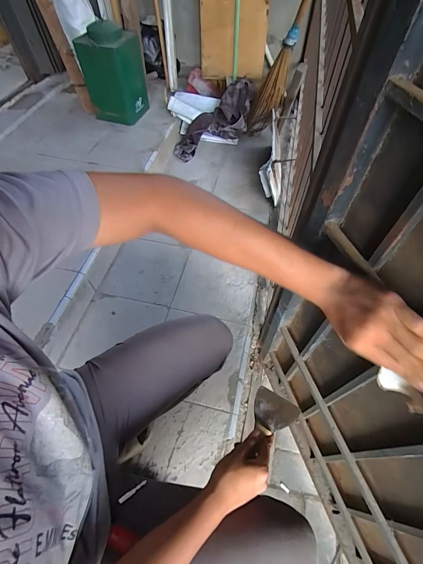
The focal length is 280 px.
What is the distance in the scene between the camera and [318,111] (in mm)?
624

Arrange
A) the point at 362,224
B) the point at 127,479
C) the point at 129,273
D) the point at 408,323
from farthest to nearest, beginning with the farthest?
the point at 129,273 → the point at 127,479 → the point at 362,224 → the point at 408,323

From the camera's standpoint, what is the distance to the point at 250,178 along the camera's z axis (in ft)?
4.64

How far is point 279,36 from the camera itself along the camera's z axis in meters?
1.56

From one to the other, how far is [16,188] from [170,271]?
0.84 meters

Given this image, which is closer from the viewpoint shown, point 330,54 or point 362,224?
point 362,224

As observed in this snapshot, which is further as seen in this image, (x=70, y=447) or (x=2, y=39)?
(x=2, y=39)

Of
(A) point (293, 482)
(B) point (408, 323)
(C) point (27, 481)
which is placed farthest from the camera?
(A) point (293, 482)

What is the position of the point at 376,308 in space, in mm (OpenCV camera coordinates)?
(189, 31, 322)

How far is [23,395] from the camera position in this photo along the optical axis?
0.29m

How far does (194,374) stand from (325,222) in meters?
0.42

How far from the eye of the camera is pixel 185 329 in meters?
0.67

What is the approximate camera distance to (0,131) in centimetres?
138.1

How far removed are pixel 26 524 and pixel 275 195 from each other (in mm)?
1278

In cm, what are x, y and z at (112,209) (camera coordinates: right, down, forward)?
(-11.7, -8.6, 33.2)

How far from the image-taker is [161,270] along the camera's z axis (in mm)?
1118

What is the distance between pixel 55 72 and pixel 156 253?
1.29 m

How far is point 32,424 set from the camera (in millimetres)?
291

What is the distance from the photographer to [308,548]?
0.45m

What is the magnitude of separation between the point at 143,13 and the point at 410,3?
68.95 inches

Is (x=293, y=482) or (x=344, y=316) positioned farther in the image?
(x=293, y=482)

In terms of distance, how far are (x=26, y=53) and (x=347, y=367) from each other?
211.6 cm

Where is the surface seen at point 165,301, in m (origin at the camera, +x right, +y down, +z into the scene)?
(-0.170, 0.070, 1.056)
